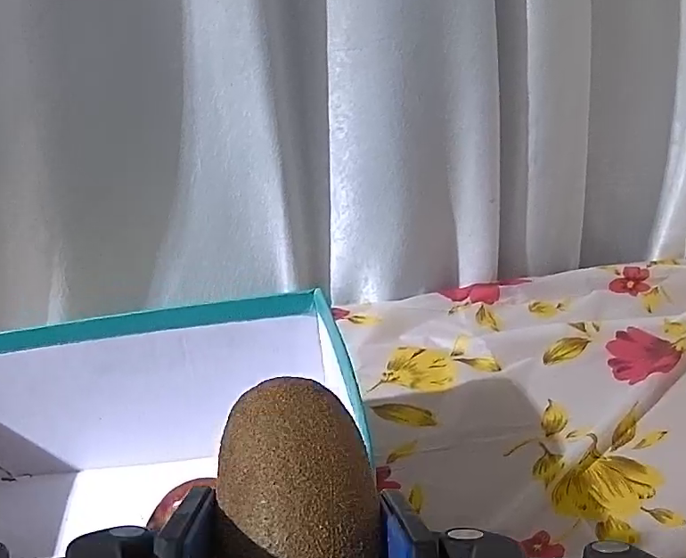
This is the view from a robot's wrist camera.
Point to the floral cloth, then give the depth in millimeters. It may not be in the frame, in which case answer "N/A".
<684, 421>, 402 mm

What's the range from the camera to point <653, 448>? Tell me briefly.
It's roughly 380 mm from the lens.

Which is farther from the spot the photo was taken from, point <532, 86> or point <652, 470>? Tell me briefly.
That's point <532, 86>.

